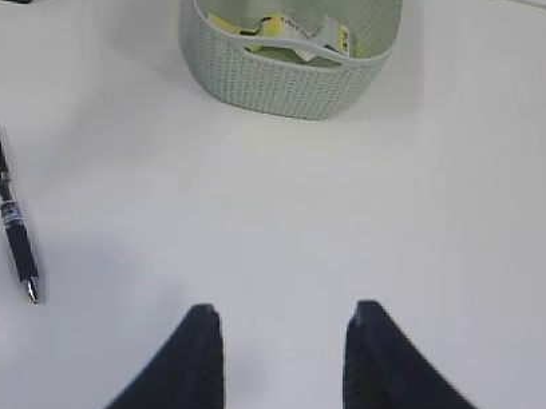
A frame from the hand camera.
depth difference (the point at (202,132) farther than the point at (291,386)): 8.2 centimeters
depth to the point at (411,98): 55.2 centimeters
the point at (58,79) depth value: 50.4 centimeters
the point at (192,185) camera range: 47.8 centimeters
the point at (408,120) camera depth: 54.0 centimeters
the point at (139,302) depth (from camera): 43.0 centimeters
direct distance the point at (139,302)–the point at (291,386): 11.1 centimeters
